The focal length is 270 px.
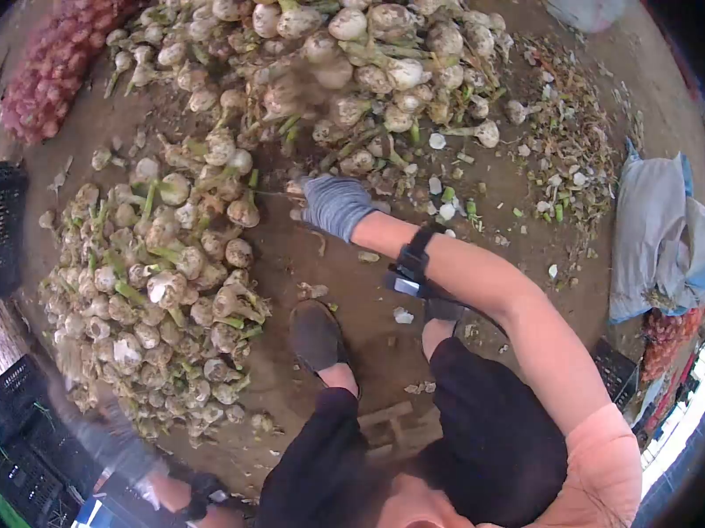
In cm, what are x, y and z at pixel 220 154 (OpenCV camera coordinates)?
(-20.4, -17.5, 36.5)

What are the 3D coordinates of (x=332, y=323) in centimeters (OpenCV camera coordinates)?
(-3.8, 11.4, 50.8)

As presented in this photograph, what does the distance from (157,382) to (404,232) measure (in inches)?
22.66

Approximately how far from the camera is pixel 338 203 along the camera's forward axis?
13.84 inches

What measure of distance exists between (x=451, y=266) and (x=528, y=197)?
36.3 centimetres

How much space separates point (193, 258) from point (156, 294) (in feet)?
0.30

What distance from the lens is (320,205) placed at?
0.36 metres

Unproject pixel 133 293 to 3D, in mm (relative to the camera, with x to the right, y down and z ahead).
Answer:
(-342, 46, 320)

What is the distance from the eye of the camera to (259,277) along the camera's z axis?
1.672ft

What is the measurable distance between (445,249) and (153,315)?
0.45 meters

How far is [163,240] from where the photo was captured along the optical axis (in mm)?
365

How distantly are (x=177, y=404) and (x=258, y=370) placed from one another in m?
0.23

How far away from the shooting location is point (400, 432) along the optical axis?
1.819ft

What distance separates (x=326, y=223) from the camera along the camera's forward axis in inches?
14.22

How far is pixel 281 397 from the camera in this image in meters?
0.58

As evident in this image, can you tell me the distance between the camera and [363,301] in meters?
0.53

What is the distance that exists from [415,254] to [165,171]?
490 mm

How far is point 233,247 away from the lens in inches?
17.22
